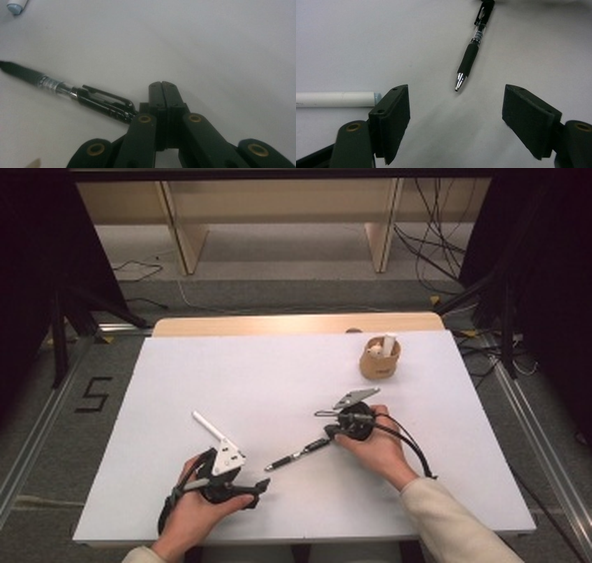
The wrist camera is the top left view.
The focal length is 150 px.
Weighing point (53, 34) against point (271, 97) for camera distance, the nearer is point (271, 97).
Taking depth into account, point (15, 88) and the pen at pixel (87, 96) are 2.8 in apart.
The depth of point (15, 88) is 5.1 in.
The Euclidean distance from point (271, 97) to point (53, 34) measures 7.9 in.
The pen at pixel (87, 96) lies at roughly 4.4 in from the camera.
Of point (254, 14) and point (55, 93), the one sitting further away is point (254, 14).
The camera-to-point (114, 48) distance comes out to 5.5 in.
